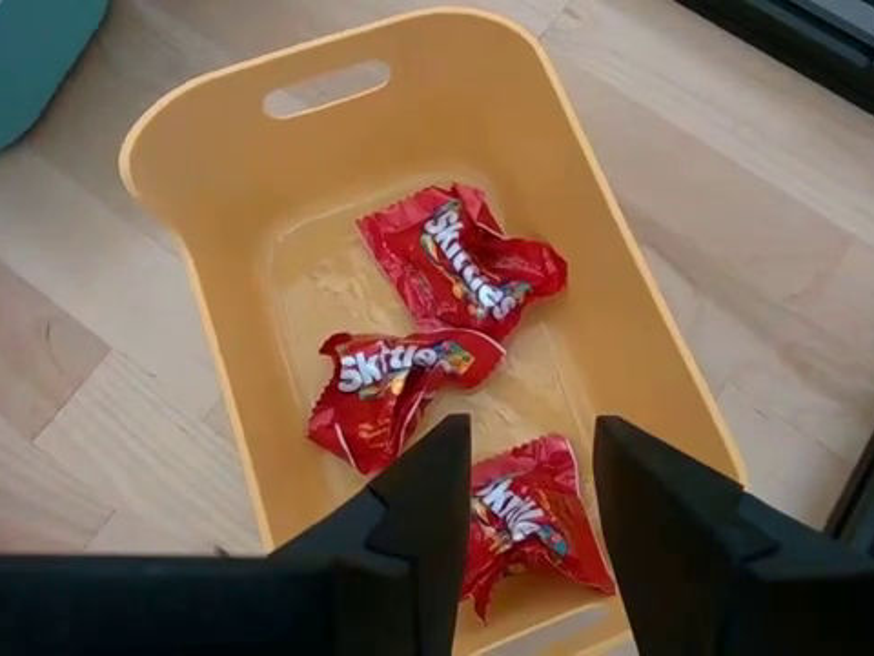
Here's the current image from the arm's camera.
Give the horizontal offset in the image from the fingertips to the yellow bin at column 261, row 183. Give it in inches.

left 3.9 inches

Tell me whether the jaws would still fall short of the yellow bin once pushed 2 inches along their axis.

yep

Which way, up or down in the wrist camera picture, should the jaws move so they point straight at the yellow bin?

up

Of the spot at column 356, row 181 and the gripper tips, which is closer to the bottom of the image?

the gripper tips

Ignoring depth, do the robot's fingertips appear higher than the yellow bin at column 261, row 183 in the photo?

nope

